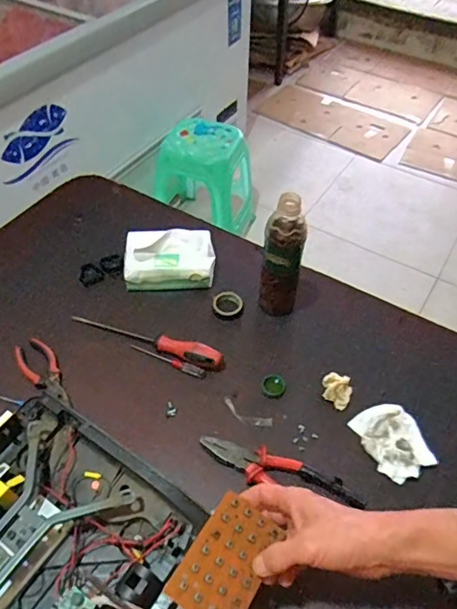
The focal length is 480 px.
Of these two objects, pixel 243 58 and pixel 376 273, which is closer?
pixel 376 273

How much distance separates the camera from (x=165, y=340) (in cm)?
72.5

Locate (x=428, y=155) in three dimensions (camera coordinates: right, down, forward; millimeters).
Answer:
(981, -734, 2379)

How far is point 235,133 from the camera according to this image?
167.1 centimetres

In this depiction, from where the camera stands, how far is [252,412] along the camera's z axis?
670 mm

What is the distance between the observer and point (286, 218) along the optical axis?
643mm

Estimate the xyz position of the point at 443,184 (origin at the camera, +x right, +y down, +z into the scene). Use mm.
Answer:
(974, -545, 2195)

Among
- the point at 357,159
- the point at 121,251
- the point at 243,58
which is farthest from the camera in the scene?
the point at 357,159

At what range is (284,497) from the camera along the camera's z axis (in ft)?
1.547

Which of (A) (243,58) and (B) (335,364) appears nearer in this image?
(B) (335,364)

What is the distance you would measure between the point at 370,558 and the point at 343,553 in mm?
22

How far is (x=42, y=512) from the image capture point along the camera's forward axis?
1.831ft

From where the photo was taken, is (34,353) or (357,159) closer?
(34,353)

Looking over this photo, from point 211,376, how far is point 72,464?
0.225 meters

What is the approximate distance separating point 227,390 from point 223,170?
1.131m

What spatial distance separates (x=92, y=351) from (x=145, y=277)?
0.481 feet

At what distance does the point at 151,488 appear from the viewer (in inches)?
22.17

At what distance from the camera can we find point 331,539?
1.352ft

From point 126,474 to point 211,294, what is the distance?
0.325 m

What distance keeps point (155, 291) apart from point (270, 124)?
73.15 inches

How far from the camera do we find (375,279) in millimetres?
1910

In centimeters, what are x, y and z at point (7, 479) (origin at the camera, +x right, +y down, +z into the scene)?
(-25.7, 20.5, 56.5)

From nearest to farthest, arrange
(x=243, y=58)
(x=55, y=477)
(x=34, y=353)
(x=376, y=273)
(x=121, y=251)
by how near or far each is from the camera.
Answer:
(x=55, y=477) < (x=34, y=353) < (x=121, y=251) < (x=376, y=273) < (x=243, y=58)
